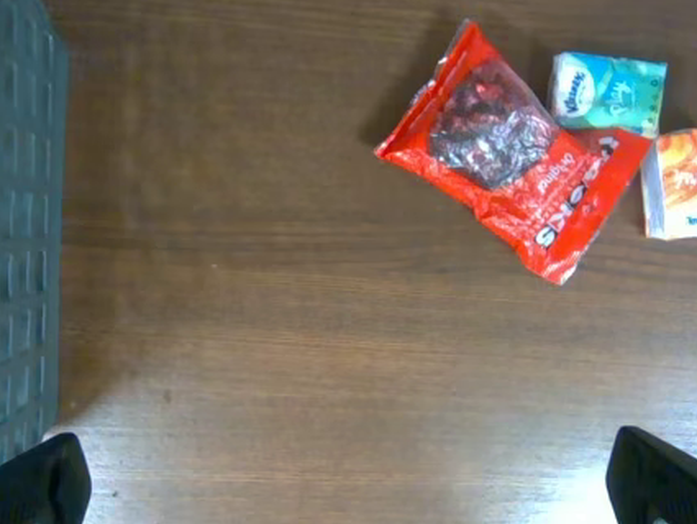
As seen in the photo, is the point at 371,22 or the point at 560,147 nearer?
the point at 560,147

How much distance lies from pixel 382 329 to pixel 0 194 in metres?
0.266

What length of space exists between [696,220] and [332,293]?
270 millimetres

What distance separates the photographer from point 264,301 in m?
0.408

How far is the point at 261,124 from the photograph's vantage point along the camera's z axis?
402 mm

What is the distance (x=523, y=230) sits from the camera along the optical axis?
14.94 inches

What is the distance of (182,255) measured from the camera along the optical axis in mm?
407

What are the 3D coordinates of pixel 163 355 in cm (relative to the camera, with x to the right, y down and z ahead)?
(-14.3, 7.2, 41.1)

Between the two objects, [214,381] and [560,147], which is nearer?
[560,147]

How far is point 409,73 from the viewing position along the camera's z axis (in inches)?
15.72

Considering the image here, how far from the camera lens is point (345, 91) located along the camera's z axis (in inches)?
15.76

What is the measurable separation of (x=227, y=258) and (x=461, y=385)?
0.673ft

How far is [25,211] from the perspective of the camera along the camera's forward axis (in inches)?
13.58

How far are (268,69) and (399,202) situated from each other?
139mm

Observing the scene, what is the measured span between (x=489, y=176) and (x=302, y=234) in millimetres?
143

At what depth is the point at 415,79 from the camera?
0.400 meters

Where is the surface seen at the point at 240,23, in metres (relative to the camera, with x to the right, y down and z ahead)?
(-0.080, -0.176, 0.398)

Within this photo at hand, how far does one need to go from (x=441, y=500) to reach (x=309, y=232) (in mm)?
235

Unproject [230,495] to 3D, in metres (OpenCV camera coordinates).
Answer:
(-0.093, 0.184, 0.416)

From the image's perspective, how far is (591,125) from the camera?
37.4cm
